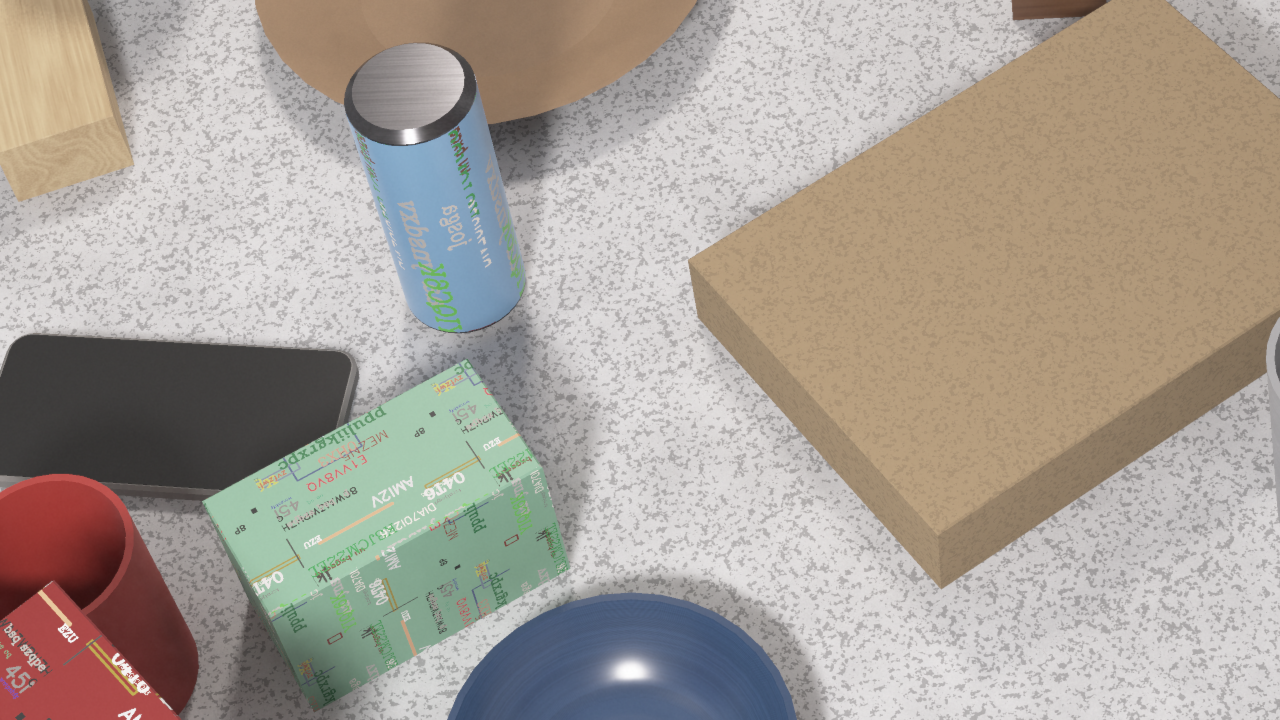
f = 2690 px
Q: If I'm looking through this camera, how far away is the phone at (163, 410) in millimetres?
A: 1140
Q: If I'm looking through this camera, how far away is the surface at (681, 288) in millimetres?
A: 1154
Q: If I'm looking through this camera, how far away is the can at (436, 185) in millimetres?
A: 1070
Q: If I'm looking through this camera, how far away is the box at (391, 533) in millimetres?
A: 1009
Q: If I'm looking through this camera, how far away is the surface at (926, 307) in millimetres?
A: 1081
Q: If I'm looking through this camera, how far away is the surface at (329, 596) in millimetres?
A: 1005
